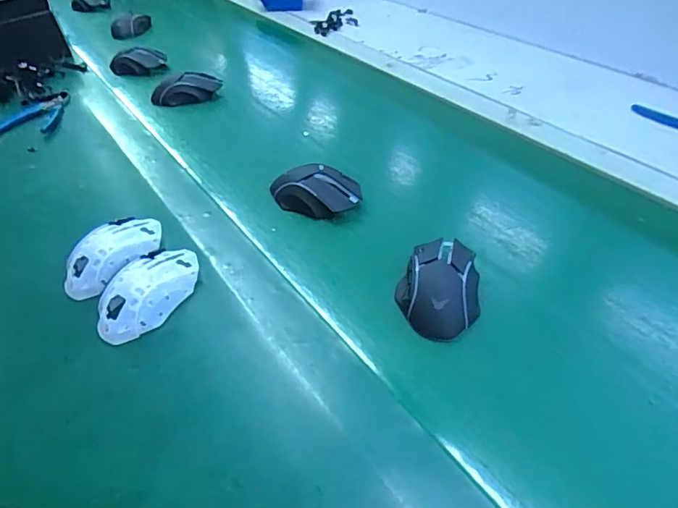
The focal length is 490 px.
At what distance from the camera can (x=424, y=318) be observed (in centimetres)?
45.9

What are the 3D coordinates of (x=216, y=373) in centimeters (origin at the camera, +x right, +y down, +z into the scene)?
(-10.7, 10.4, 43.2)

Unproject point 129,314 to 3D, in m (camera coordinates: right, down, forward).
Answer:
(-0.196, 0.056, 0.461)

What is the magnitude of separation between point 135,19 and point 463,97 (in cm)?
78.2

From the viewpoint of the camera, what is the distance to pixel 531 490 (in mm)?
352

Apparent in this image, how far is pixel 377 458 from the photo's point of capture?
1.219 feet

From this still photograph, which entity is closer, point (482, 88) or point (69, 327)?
point (69, 327)

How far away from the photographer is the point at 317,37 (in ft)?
3.369

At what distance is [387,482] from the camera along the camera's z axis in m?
0.356

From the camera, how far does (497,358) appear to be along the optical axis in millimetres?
430

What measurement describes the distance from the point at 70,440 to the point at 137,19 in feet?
3.323

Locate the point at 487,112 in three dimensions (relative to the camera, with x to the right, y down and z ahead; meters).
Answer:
(0.224, -0.215, 0.749)

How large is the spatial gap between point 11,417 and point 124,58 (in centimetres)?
74.2

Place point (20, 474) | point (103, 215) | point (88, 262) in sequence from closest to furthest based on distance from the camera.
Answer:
point (20, 474) → point (88, 262) → point (103, 215)

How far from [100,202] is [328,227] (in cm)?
29.5

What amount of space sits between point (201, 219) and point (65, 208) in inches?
7.62

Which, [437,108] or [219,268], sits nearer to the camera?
[219,268]

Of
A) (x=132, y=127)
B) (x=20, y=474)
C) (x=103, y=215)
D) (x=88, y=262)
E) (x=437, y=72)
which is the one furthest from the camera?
(x=437, y=72)

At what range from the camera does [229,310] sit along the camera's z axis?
1.573 feet

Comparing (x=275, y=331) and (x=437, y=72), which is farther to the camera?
(x=437, y=72)

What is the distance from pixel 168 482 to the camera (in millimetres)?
366

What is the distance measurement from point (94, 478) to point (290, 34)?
921 millimetres

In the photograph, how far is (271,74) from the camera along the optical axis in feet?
3.054
